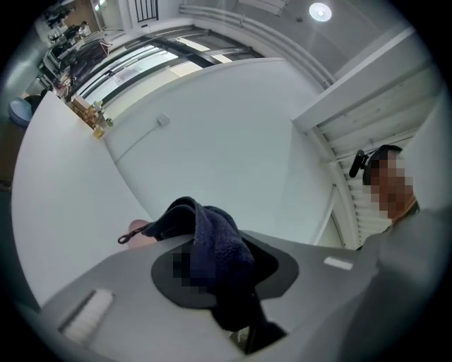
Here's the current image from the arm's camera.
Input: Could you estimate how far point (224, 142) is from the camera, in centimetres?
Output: 83.3
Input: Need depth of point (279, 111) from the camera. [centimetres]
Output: 103.5
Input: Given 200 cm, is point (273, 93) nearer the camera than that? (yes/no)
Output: yes
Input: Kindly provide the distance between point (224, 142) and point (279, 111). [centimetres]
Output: 83.6
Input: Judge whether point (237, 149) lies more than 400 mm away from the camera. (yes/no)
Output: yes
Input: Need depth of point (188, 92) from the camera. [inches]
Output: 32.9
